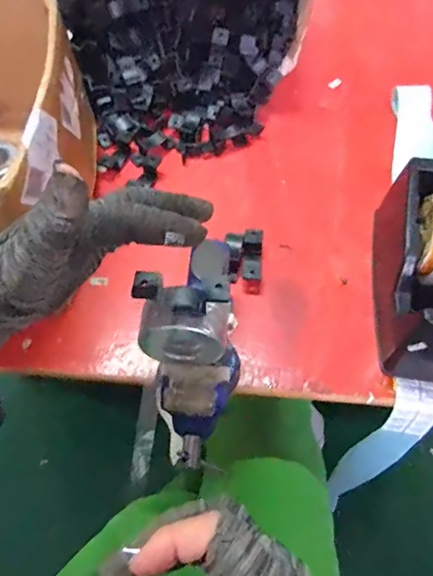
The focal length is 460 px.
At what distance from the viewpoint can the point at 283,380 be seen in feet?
1.47

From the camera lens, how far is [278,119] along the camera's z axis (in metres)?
0.62

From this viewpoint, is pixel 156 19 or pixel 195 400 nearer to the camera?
pixel 195 400

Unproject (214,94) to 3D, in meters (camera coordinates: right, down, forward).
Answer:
(-0.002, -0.253, 0.606)

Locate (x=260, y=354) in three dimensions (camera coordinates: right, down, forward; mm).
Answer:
(43, 66, 464)

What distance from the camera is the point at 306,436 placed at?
1.811ft

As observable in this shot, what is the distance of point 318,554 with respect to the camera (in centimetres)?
49.6

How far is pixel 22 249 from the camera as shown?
226mm

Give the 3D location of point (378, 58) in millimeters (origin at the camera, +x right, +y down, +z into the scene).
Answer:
(246, -350, 711)

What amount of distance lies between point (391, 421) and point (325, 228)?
0.729 ft

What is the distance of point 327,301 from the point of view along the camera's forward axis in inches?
19.52

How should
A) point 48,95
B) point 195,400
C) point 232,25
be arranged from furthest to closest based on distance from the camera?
point 232,25, point 48,95, point 195,400

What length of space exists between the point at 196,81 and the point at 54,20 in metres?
0.20

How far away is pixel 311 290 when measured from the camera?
504 mm

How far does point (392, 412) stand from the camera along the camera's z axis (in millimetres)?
443

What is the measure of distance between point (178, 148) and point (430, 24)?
48.8cm

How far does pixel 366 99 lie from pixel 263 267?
1.071ft

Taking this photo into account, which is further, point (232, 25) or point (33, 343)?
point (232, 25)

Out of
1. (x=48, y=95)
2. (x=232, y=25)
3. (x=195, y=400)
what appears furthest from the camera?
(x=232, y=25)

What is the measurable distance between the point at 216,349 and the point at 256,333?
0.442ft

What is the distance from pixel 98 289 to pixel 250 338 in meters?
0.17

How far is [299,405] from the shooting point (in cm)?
56.6
